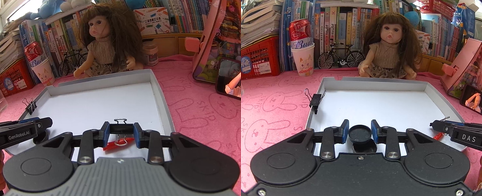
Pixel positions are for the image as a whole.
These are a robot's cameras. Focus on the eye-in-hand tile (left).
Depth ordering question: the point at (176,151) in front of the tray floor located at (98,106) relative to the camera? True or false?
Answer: true
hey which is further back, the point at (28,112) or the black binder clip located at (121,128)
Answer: Comparing how far the point at (28,112) and the black binder clip located at (121,128) are from the camera, the farther is the point at (28,112).
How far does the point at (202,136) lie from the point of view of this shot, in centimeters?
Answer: The z-distance from the camera to the point at (202,136) is 14.3cm.
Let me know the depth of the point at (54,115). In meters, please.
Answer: The point at (54,115) has a depth from the camera of 0.246m.
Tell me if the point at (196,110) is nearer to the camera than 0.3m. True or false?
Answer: true
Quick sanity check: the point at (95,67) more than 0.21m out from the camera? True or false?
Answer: true
